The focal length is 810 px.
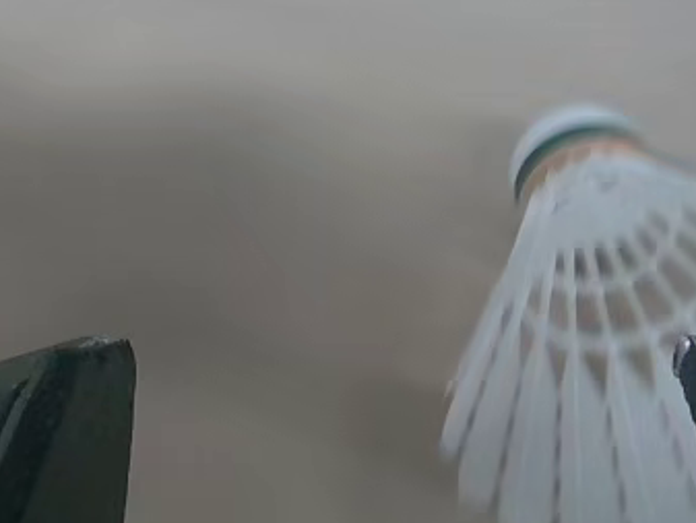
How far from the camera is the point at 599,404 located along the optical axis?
13.2 centimetres

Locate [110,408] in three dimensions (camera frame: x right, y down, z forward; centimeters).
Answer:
(-2.6, 1.6, 8.7)

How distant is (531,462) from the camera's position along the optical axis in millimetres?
125

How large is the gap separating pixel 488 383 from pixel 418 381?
0.47 inches

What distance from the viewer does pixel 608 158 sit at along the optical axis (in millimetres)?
151

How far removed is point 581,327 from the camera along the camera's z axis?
14.1 cm

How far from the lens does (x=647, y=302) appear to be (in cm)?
14.1

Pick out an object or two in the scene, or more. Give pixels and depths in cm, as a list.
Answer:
- shuttlecock (595, 366): 13.6 cm

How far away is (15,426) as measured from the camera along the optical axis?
66 mm

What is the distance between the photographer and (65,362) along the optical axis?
0.249 feet

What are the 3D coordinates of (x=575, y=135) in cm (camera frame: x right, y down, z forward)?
(4.4, -2.4, 15.7)

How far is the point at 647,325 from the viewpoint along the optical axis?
13.9cm
